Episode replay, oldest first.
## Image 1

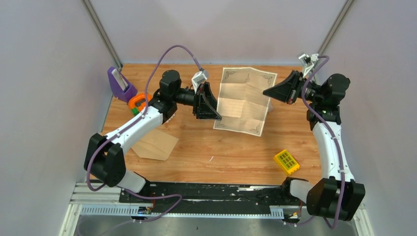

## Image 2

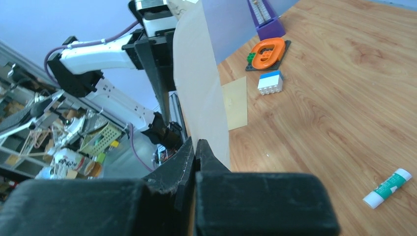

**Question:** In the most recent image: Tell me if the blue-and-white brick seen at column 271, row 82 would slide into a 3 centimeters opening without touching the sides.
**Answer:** No

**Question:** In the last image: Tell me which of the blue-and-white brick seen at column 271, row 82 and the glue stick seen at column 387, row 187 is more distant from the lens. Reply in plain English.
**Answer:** Between the blue-and-white brick seen at column 271, row 82 and the glue stick seen at column 387, row 187, the one lying at greater depth is the blue-and-white brick.

